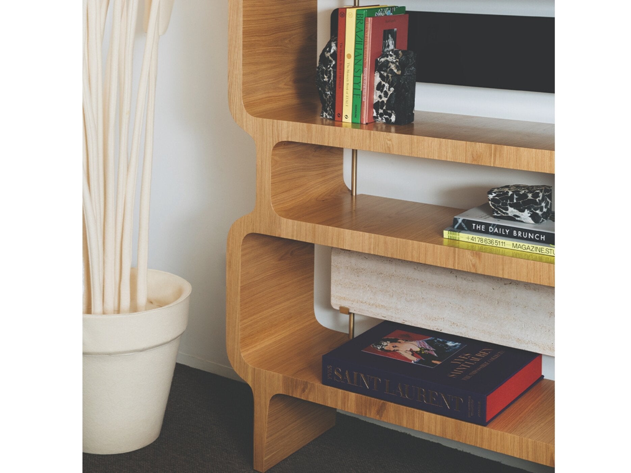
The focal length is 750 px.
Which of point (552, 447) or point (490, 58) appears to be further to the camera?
point (490, 58)

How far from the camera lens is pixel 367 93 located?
1527 mm

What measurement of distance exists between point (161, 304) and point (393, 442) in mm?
694

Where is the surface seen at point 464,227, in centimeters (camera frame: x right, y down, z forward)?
(29, -2, 144)

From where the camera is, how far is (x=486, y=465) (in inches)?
70.9

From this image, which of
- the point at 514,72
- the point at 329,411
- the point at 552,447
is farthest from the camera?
the point at 329,411

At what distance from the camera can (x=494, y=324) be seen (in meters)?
1.64

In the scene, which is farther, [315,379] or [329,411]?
[329,411]

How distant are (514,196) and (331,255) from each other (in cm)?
62

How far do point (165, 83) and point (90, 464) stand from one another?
1.10 metres

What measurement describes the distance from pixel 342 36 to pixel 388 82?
14cm

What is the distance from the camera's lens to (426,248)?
142 cm

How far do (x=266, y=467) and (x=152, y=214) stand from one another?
94cm

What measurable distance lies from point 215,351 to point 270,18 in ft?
3.54

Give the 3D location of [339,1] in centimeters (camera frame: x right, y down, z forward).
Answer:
(6, -57, 181)

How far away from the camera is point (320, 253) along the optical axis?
1.98 metres

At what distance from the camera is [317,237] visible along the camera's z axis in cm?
157

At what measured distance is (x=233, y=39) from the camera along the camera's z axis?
1.60m

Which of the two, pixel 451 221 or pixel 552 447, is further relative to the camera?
pixel 451 221

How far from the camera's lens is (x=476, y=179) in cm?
171

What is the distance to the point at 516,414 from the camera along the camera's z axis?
1463 mm

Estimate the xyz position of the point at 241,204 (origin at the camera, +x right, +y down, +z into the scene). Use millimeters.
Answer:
(-213, -91, 2145)

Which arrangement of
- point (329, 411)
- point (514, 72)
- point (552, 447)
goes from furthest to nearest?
point (329, 411) → point (514, 72) → point (552, 447)
